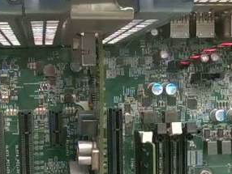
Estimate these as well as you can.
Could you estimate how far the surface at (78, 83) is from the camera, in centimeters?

22.2 cm

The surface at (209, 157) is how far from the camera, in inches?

9.6 in

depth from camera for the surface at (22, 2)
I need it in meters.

0.109 m

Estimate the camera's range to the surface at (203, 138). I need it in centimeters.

24.3 cm

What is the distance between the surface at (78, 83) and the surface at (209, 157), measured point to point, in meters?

0.110 m

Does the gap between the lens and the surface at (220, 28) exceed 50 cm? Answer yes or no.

no

